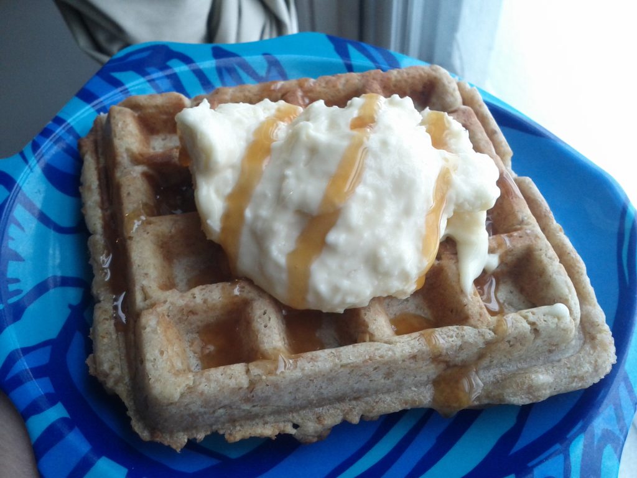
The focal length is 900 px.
- Work out how far the caramel sauce drizzle near x=330, y=205 is from the camera's viewpoint.
- Its depth is about 0.191m.
- What's the range from the camera to the waffle near x=316, y=356?
- Maybe 0.193m.
- Would the cream dripping over waffle near x=339, y=195 be more than 0.3m from the camera in this shot? (Y/N)
- N
- Check whether the distance from the camera to the surface at x=331, y=164 exceeds 0.4m. (Y/N)
- N
